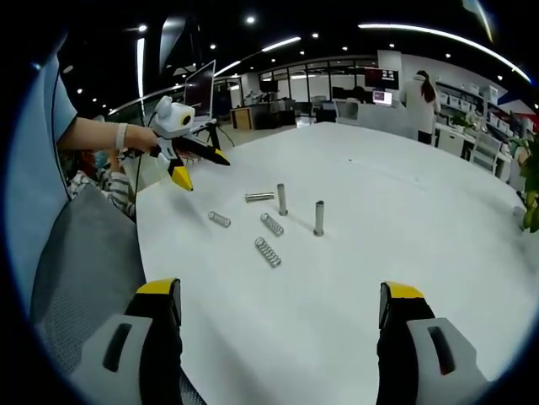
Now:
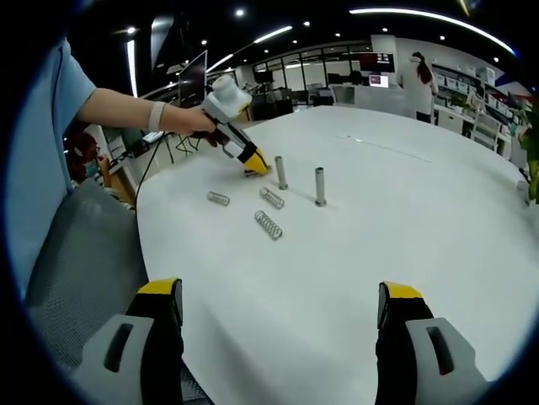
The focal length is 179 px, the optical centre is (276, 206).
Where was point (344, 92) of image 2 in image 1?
[348, 107]
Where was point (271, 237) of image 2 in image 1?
[270, 264]
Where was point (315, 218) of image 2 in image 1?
[312, 248]
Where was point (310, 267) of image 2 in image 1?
[305, 296]
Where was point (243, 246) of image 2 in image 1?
[243, 272]
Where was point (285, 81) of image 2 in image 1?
[289, 91]
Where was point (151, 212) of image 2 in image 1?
[151, 224]
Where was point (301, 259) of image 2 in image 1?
[297, 288]
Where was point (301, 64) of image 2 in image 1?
[306, 75]
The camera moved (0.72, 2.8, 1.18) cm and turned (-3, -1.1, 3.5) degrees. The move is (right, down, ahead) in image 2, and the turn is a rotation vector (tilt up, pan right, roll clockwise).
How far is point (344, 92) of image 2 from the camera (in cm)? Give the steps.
Same point in image 1: (348, 107)
Lens distortion: too large to triangulate
Depth ≈ 209.5 cm
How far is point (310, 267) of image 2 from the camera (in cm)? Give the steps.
Same point in image 1: (305, 296)
Lens distortion: too large to triangulate
Depth ≈ 18.4 cm
